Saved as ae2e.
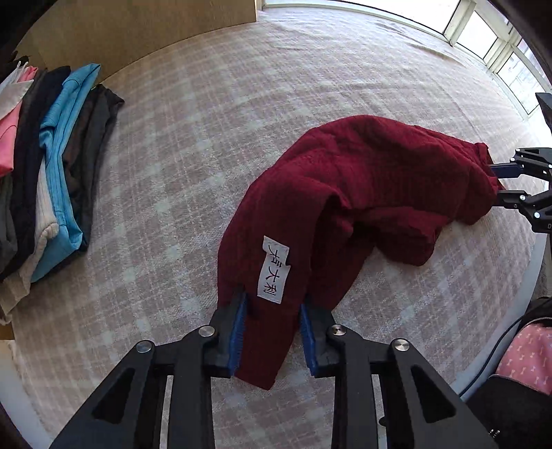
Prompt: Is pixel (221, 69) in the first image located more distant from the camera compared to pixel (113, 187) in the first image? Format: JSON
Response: {"estimate": true}

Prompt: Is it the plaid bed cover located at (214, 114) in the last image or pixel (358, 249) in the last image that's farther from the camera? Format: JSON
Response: {"estimate": "plaid bed cover located at (214, 114) in the last image"}

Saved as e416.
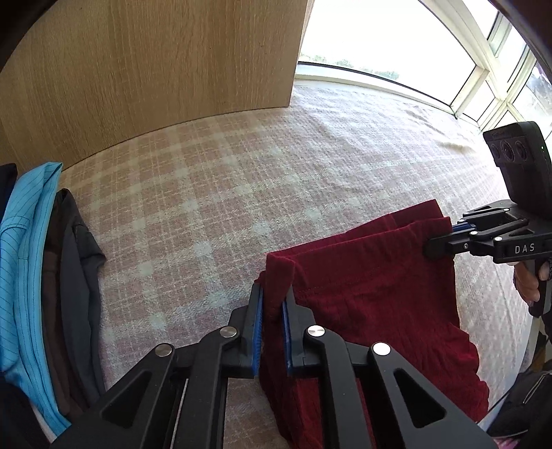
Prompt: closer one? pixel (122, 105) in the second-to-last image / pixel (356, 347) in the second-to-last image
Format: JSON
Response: {"estimate": "pixel (356, 347) in the second-to-last image"}

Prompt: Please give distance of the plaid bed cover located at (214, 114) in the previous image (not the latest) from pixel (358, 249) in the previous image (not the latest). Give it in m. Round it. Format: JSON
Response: {"estimate_m": 0.19}

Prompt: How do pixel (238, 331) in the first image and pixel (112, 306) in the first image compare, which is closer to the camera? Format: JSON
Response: {"estimate": "pixel (238, 331) in the first image"}

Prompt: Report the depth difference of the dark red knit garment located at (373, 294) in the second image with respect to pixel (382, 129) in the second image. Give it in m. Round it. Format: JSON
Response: {"estimate_m": -0.15}

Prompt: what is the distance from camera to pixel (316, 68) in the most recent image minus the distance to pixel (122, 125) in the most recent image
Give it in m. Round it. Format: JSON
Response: {"estimate_m": 0.14}

